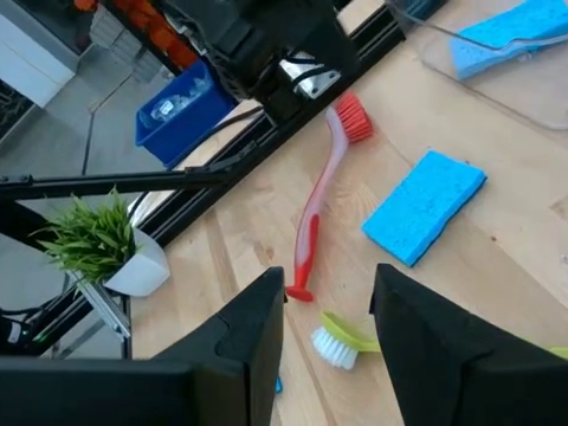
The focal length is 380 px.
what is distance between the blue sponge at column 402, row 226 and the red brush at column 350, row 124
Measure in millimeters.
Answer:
156 mm
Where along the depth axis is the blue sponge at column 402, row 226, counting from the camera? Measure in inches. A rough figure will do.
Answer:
13 in
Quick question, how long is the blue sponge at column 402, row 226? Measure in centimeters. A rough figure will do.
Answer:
10 cm
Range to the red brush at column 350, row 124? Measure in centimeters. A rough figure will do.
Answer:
44 cm
